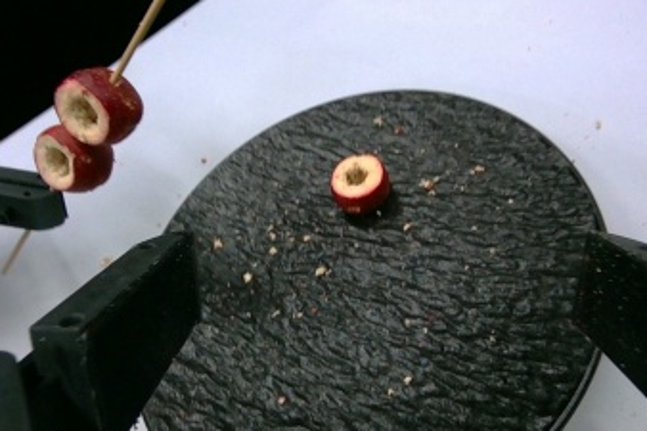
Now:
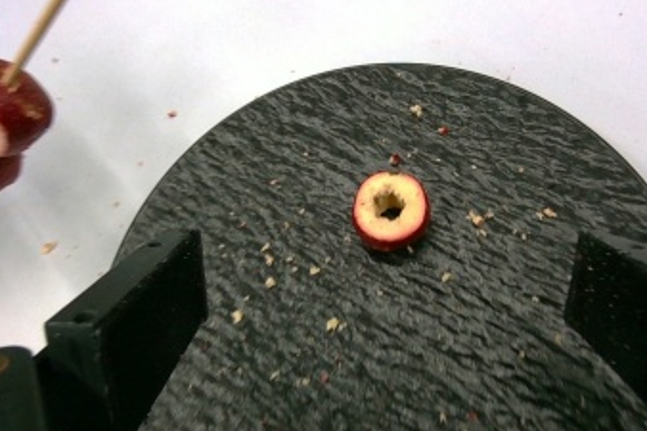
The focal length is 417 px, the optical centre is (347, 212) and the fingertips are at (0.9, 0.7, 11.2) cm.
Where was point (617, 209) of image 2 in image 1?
[529, 160]
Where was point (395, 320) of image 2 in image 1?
[367, 265]
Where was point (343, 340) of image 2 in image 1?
[328, 282]
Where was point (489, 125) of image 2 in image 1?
[431, 122]
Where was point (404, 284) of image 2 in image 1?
[375, 237]
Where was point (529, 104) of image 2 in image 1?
[457, 102]
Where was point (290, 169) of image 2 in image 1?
[287, 174]
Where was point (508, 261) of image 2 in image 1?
[452, 208]
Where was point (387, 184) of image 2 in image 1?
[355, 162]
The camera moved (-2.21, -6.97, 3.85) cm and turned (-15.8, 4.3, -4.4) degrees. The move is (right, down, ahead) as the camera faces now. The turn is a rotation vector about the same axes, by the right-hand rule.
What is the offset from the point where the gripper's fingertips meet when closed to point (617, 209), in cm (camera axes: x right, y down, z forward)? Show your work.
Match in image 1: (529, 160)
Lens distortion: small
With the camera's turn undone = (529, 160) rotated by (15.8, -4.3, 4.4) degrees = (512, 54)
Parallax in y = 54 - 209 = -155 px
Pixels from centre = 54 - 212 = -158 px
Depth = (focal length × move down - pixels from centre × move ahead) / parallax = (417 × (-6.97) - (-158) × 3.85) / (-155) = (-2906.49 - (-608.3)) / (-155) = -2298.19 / (-155) = 14.8 cm
Right of the camera = (x - centre x) × depth / focal length = (617 - 347) × 14.8 / 417 = 9.6 cm
Down from the camera = (y - centre y) × depth / focal length = (209 - 212) × 14.8 / 417 = -0.1 cm
Offset = (right, down, depth) - fingertips = (9.6, -0.1, 14.8) - (0.9, 0.7, 11.2) = (8.7, -0.8, 3.6) cm
Would closing now pinch that exact spot? no
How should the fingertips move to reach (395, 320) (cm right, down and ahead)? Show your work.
Match in image 1: (367, 265)
Lens distortion: small
With the camera's turn undone = (367, 265) rotated by (15.8, -4.3, 4.4) degrees = (336, 149)
Parallax in y = 149 - 320 = -171 px
Pixels from centre = 149 - 212 = -63 px
Depth = (focal length × move down - pixels from centre × move ahead) / parallax = (417 × (-6.97) - (-63) × 3.85) / (-171) = (-2906.49 - (-242.55)) / (-171) = -2663.94 / (-171) = 15.6 cm
Right of the camera = (x - centre x) × depth / focal length = (395 - 347) × 15.6 / 417 = 1.8 cm
Down from the camera = (y - centre y) × depth / focal length = (320 - 212) × 15.6 / 417 = 4.0 cm
Offset = (right, down, depth) - fingertips = (1.8, 4.0, 15.6) - (0.9, 0.7, 11.2) = (0.9, 3.3, 4.4) cm
Would closing now pinch that exact spot? no
